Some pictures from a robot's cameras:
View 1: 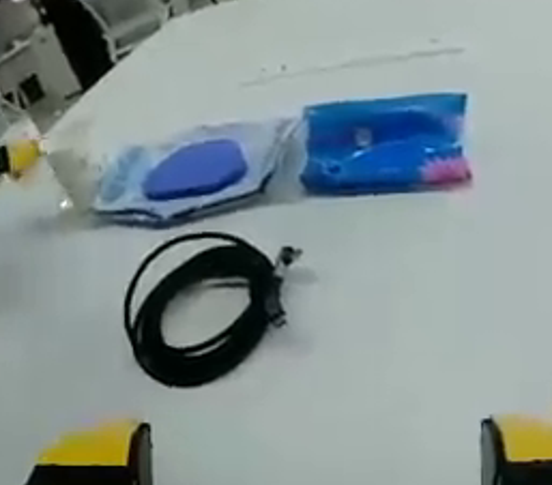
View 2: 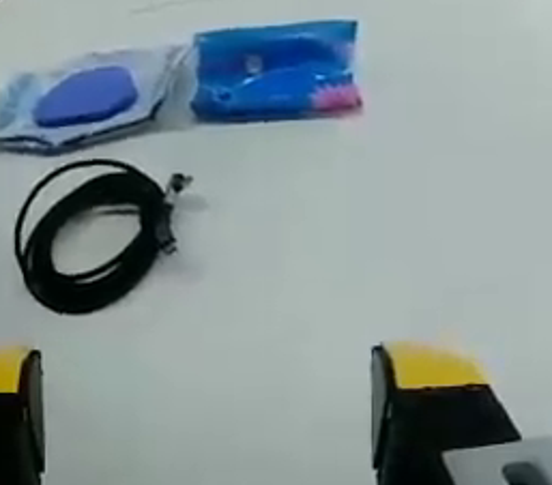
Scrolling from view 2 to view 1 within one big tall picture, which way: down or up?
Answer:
up
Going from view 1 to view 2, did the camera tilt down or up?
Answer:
down
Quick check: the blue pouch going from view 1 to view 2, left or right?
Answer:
left
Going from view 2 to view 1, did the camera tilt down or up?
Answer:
up
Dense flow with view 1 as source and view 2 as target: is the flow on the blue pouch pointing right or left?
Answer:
left
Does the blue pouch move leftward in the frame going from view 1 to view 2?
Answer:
yes
